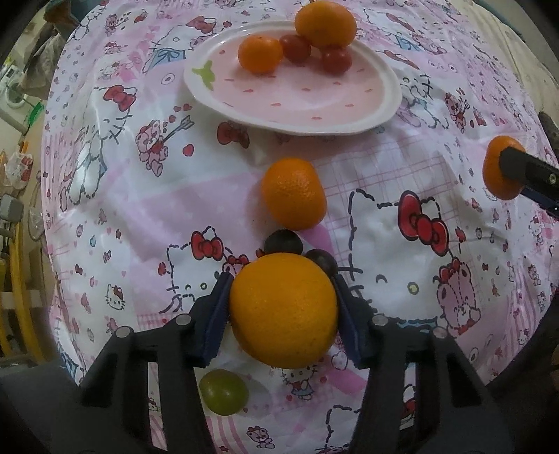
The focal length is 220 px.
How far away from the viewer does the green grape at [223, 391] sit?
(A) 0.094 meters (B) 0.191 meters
(A) 0.094 meters
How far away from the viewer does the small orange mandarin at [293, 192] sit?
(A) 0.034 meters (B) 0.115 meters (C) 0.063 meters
(B) 0.115 meters
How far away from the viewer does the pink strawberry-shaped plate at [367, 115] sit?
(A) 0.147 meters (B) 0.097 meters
(A) 0.147 meters
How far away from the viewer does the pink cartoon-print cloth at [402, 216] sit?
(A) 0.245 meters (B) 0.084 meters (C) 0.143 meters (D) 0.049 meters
(C) 0.143 meters
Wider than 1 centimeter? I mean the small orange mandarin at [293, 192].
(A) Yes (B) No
(A) Yes
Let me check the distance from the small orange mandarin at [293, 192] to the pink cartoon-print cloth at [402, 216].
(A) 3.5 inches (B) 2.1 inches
(A) 3.5 inches
